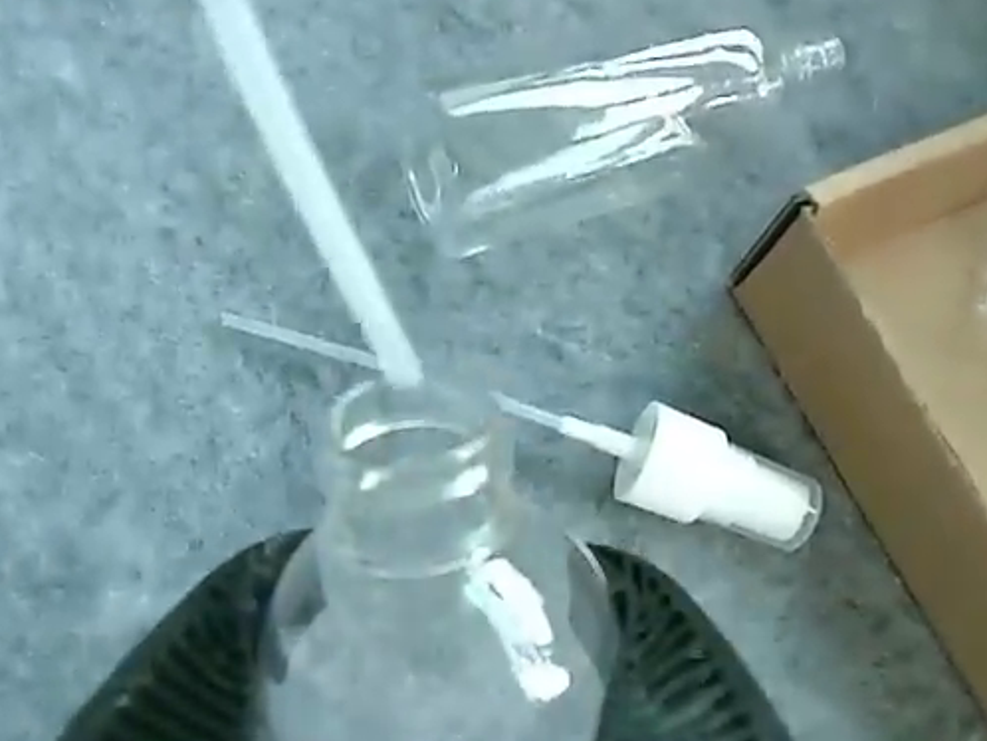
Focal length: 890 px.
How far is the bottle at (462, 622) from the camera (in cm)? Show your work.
Actual size ≈ 4.0 cm
Endpoints: (268, 622), (611, 622)
Size in the image = 611 - 268 = 343 px
Distance from the camera = focal length × actual size / size in the image = 890 × 4.0 / 343 = 10.4 cm
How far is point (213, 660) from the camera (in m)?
0.10
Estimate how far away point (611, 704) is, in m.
0.10
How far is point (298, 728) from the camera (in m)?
0.10
